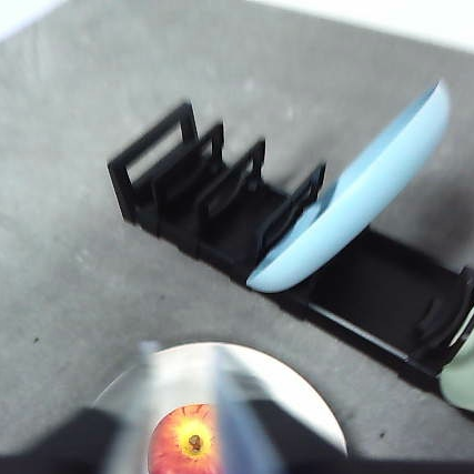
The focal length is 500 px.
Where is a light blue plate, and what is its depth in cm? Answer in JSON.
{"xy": [371, 182], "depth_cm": 29.9}
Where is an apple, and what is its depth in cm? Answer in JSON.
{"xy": [183, 450], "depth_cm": 31.9}
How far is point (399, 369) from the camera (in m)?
0.398
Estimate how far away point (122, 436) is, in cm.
8.7
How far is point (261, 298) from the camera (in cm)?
46.4
